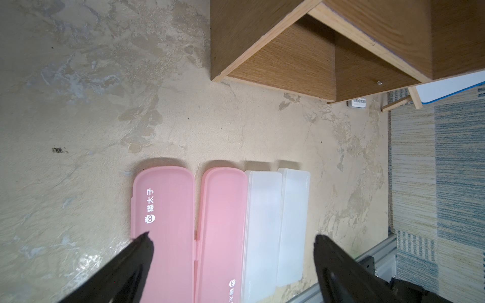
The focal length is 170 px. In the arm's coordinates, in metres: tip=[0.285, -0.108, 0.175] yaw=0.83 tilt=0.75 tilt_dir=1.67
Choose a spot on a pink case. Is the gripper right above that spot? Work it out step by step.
Pink case: pixel (162, 200)
Spot straight below the gripper: (176, 196)
Offset right in the picture ≈ -0.016 m
Offset up in the picture ≈ -0.003 m
Picture right, in the arm's axes = (cos(yaw), sin(yaw)) = (cos(0.83), sin(0.83)) = (0.675, 0.738)
Picture up, in the arm's axes = (-sin(yaw), cos(yaw)) = (-0.738, 0.675)
Move = offset right × picture right + offset up × picture up = -0.016 × (0.675, 0.738) + (-0.003) × (-0.738, 0.675) = (-0.009, -0.014) m
Target = tip + move = (0.285, -0.108) + (-0.009, -0.014) = (0.276, -0.122) m
Length of the move = √((-0.009)² + (-0.014)²) = 0.017 m
Lined up (within 0.02 m)? 0.017 < 0.02, so yes
